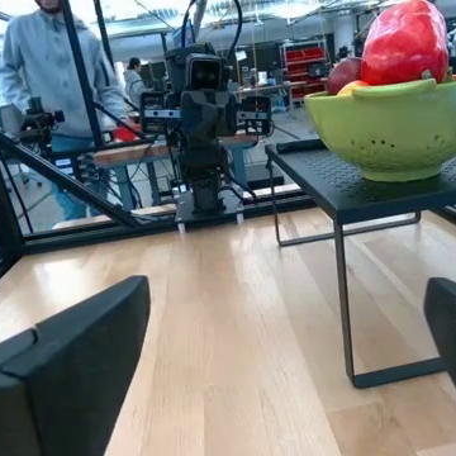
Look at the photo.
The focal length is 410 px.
Prompt: How far is it from the fingertips to the big red fruit @ 404,57? Answer in a sentence.
Response: From the end effector fingertips to the big red fruit @ 404,57 it is 22.2 cm.

Prompt: How far is it from the fingertips to the lime-green strainer bowl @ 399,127? Answer in a sentence.
Response: From the end effector fingertips to the lime-green strainer bowl it is 20.4 cm.

